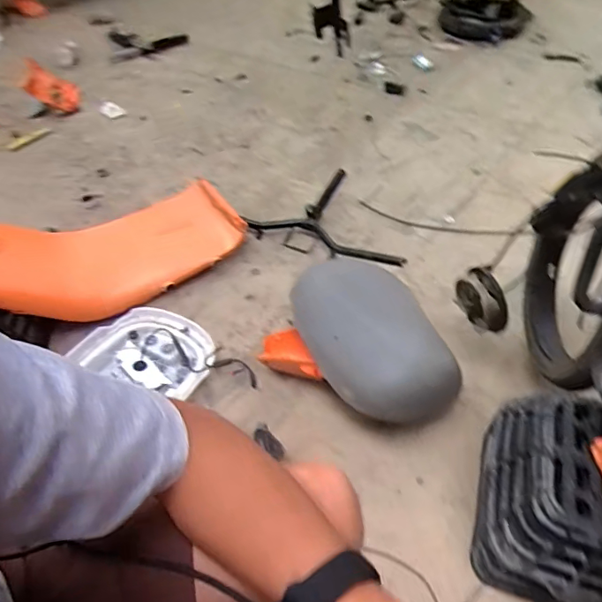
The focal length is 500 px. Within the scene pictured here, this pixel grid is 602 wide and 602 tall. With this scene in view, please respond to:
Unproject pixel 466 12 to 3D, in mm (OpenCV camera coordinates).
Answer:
(670, -1166, 2028)

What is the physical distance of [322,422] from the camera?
37.14 inches

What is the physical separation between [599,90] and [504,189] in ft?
2.342

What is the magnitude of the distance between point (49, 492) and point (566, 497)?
1.933 ft

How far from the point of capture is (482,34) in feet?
6.591

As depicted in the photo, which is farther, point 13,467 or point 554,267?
point 554,267

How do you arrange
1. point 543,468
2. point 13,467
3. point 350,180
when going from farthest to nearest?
1. point 350,180
2. point 543,468
3. point 13,467

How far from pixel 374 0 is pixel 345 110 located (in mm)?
862

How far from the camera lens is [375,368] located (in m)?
0.848

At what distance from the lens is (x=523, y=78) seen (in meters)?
1.857

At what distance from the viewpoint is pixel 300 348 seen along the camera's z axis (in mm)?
990

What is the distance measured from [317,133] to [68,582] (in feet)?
4.622

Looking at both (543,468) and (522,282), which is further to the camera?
(522,282)

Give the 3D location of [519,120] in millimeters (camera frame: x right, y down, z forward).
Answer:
(735, -607, 1686)

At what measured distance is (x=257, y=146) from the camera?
4.921 ft

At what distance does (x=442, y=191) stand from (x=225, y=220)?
2.042ft

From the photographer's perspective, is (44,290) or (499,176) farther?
(499,176)

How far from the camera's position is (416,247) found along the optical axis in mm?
1259

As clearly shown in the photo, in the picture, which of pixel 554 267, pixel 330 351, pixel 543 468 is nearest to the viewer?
pixel 543 468

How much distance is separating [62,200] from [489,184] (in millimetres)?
1164

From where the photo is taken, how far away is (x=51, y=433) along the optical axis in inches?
11.38

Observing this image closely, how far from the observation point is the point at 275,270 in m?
1.217

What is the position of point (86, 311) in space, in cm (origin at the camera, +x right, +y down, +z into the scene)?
(-45.2, 2.1, 105.9)
